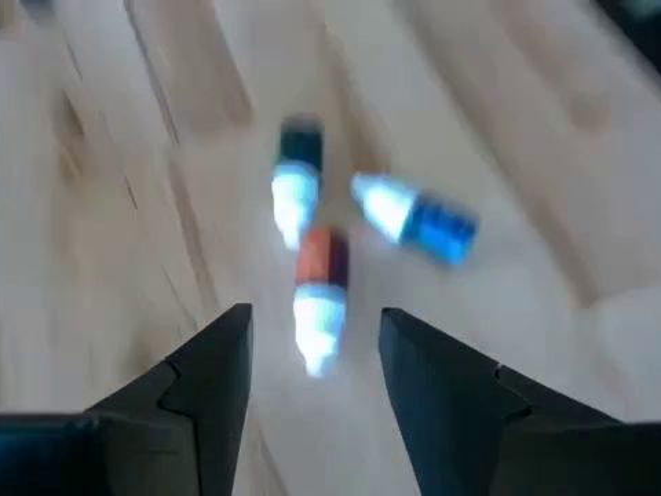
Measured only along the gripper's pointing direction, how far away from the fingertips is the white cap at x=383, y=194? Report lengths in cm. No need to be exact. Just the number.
8

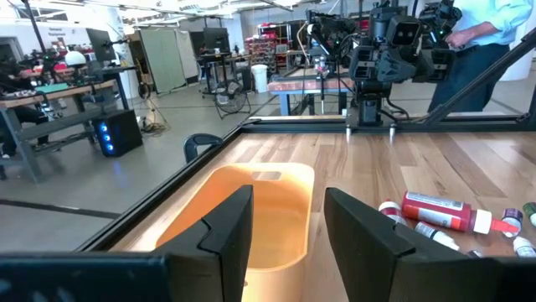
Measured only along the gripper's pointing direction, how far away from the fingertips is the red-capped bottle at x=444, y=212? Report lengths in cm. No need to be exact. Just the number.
20

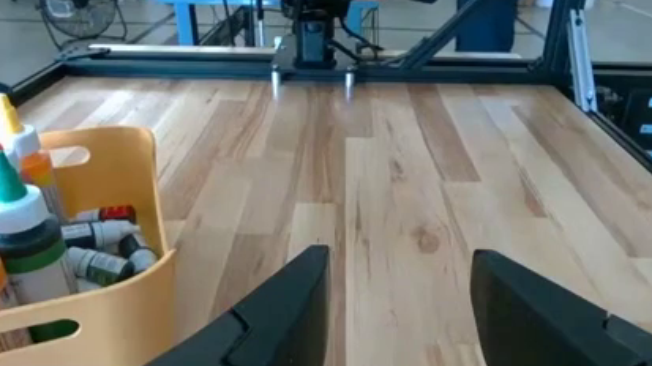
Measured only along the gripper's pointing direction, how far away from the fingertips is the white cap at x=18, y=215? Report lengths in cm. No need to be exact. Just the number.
14

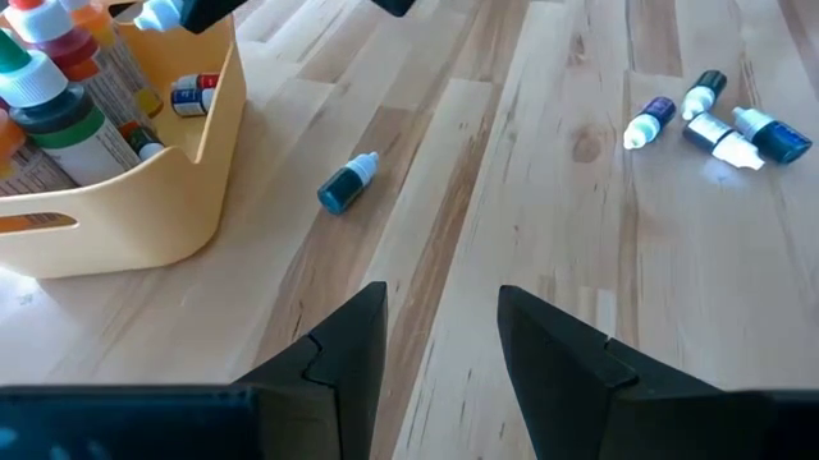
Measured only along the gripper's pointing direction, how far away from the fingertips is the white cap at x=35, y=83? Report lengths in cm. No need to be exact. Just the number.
11

